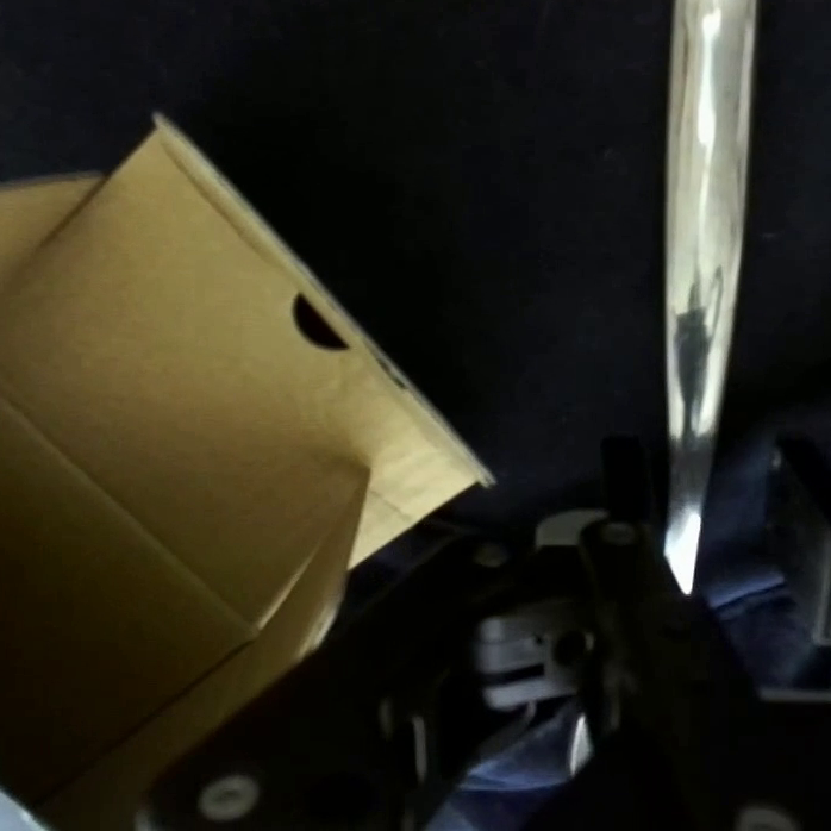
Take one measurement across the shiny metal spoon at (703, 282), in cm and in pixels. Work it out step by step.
Actual size ≈ 1.4 cm
Endpoints: (666, 280), (737, 284)
Size in pixels = √((737 − 666)² + (284 − 280)²) = 71 px
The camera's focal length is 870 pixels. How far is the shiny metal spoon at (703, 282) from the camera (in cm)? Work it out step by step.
Depth = focal length × actual size ÷ size in pixels = 870 × 1.4 ÷ 71 = 17.2 cm
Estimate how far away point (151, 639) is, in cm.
18.6
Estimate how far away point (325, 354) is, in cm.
16.5
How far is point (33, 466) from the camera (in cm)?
17.6
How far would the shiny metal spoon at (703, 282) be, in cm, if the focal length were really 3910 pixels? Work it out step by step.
Depth = focal length × actual size ÷ size in pixels = 3910 × 1.4 ÷ 71 = 77.1 cm
